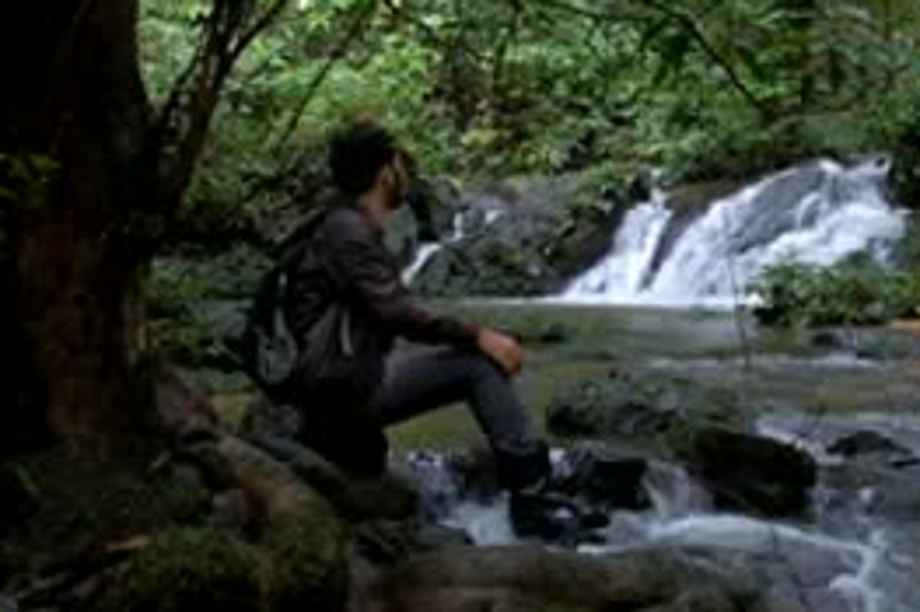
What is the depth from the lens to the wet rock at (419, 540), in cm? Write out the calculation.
Opposite edges: (354, 542), (473, 542)
Physical size across the line of sight: about 36.8 cm
Apparent size = 473 - 354 = 119 px
Focal length: about 1430 px
Depth = focal length * physical size / apparent size = 1430 * 36.8 / 119 = 442.2 cm
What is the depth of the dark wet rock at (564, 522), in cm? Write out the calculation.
Opposite edges: (507, 504), (608, 524)
Physical size across the line of sight: about 36.4 cm
Apparent size = sqrt((608 - 507)^2 + (524 - 504)^2) = 103 px
Depth = focal length * physical size / apparent size = 1430 * 36.4 / 103 = 505.4 cm
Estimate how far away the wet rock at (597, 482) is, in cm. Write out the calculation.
Opposite edges: (555, 479), (650, 497)
Physical size across the line of sight: about 38.7 cm
Apparent size = sqrt((650 - 555)^2 + (497 - 479)^2) = 97 px
Depth = focal length * physical size / apparent size = 1430 * 38.7 / 97 = 570.5 cm
